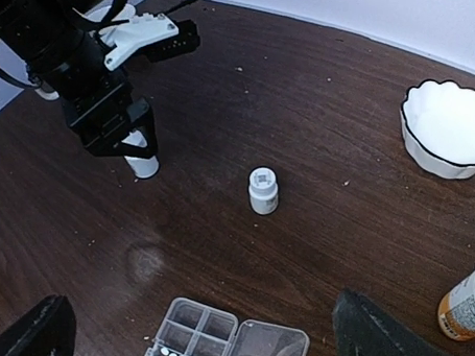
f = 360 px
- Estimate the white cap located at 263,188's real width, not how big it looks in the image. Report lengths in mm. Digits only.
= 28
- In this picture, how far from the camera is the white cap located at 263,188 in mm? Digits only.
= 335
